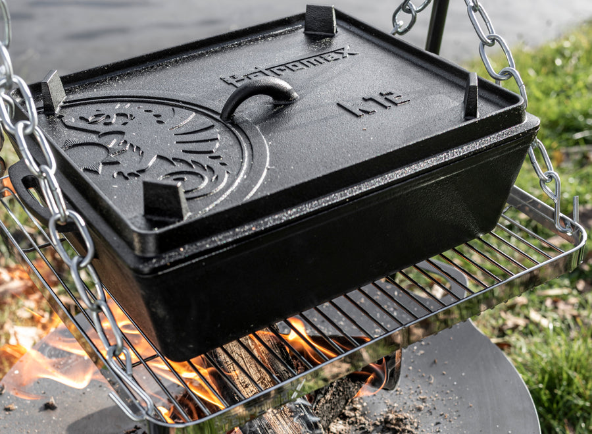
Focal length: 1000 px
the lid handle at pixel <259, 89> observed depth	73.1 centimetres
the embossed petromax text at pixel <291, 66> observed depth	82.5 centimetres
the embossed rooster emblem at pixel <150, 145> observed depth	72.3 centimetres
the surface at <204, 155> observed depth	71.3 centimetres
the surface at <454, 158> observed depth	71.9 centimetres
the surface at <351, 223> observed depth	70.1 centimetres
